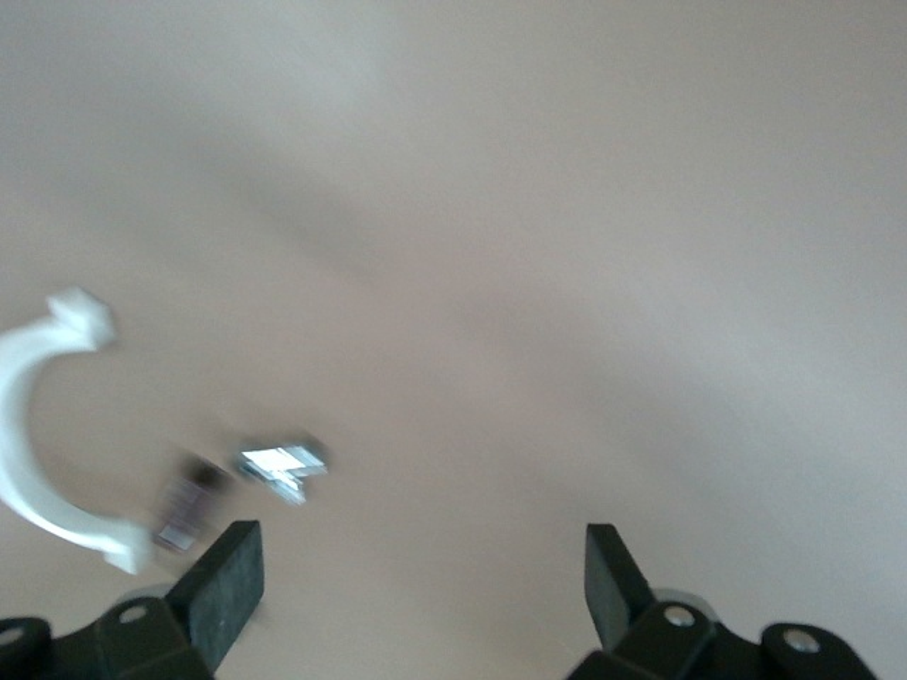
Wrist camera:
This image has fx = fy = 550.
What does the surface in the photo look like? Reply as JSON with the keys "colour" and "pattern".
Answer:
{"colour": "beige-grey", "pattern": "plain"}
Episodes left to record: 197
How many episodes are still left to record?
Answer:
197 episodes
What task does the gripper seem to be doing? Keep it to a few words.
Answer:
Possibly picking up small objects; unclear
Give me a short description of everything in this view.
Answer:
A black two-fingered gripper reaches in from the bottom edge, with its jaws open over a plain pale surface. To the left are a white C-shaped piece, a small dark blurry object and a small shiny, silvery object. The image is somewhat blurred, and most of the surface is empty.
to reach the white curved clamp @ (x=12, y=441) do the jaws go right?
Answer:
nope
